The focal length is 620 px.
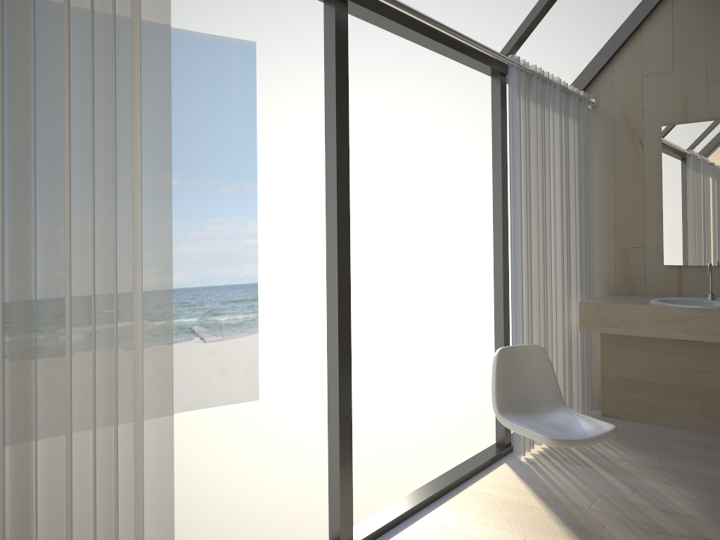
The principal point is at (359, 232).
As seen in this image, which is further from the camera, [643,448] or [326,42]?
[643,448]

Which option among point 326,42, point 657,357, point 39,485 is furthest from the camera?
point 657,357

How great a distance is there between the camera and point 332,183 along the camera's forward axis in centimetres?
228

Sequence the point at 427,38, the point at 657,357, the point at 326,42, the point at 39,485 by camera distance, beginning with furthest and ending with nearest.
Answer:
the point at 657,357, the point at 427,38, the point at 326,42, the point at 39,485

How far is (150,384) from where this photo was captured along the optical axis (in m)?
1.54

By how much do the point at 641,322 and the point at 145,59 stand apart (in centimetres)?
302

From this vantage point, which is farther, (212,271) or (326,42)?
(212,271)

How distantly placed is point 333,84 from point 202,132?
1131 cm

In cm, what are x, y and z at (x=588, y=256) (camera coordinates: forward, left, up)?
(404, -149, -15)

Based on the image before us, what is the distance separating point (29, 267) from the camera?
129cm

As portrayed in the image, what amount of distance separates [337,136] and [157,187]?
2.87 feet

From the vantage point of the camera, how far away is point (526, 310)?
3276 millimetres

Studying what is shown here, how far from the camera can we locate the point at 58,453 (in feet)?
4.40

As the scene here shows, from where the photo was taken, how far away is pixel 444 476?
2.94 meters

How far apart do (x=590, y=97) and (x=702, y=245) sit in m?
1.17

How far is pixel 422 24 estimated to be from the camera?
271cm

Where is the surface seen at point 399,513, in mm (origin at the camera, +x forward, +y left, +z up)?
(2541, -162, -1147)

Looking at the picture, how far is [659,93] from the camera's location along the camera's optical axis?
3929mm

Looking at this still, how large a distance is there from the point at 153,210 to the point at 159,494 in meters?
0.70

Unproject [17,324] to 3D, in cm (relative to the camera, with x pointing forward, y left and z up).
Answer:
(130, 72, -19)

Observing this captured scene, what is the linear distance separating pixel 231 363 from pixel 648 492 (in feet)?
37.2

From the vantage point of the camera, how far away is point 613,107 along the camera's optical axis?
4.10 metres

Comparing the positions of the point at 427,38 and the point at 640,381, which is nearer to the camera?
the point at 427,38
